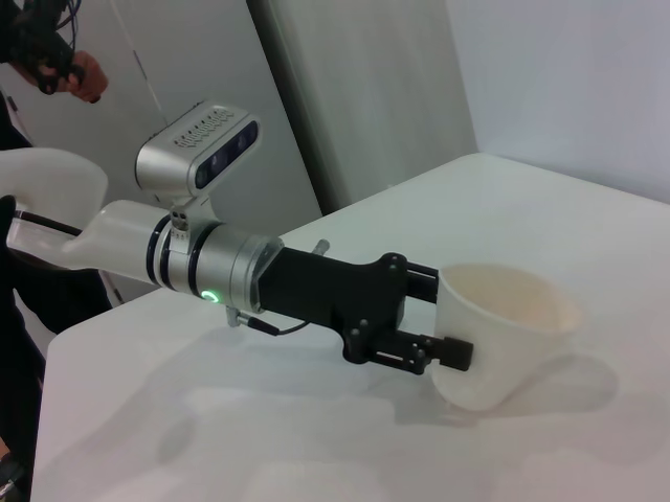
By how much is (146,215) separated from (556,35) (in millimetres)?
451

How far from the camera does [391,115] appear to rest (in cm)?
158.9

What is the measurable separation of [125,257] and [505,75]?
50.8 centimetres

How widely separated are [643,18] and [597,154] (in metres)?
0.159

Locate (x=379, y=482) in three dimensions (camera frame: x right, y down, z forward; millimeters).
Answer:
(24, 145, 403)

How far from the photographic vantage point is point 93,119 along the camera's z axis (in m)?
1.950

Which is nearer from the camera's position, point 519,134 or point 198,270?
point 198,270

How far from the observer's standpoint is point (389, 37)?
1429 mm

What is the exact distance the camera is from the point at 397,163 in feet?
5.516

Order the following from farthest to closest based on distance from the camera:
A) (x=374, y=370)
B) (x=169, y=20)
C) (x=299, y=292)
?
(x=169, y=20) > (x=374, y=370) > (x=299, y=292)

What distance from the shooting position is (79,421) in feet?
1.835

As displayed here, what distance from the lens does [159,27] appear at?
196.1cm

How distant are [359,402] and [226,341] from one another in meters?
0.187

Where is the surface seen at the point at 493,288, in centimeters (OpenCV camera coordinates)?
(10.4, 2.4, 43.5)

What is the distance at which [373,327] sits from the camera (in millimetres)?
397

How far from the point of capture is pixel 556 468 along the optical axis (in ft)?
1.234

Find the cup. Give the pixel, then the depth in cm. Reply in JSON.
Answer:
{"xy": [503, 335], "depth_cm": 38.0}

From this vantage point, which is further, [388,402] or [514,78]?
[514,78]
